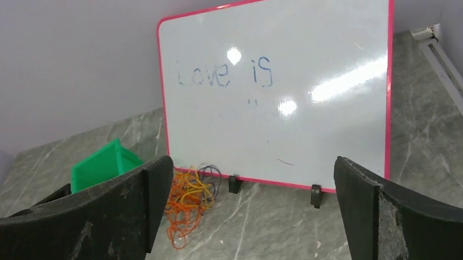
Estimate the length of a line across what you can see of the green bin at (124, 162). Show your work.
Actual span ≈ 12.9 cm
Opposite edges: (71, 180), (130, 151)
Apparent span = √((130 - 71)² + (180 - 151)²) = 66 px
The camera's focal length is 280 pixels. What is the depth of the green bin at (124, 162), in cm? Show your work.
Depth = focal length × actual span / apparent span = 280 × 12.9 / 66 = 54.7 cm
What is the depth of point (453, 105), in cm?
47.0
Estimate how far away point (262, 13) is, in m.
0.43
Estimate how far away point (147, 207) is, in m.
0.12
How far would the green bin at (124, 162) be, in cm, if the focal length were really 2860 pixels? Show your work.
Depth = focal length × actual span / apparent span = 2860 × 12.9 / 66 = 559.0 cm
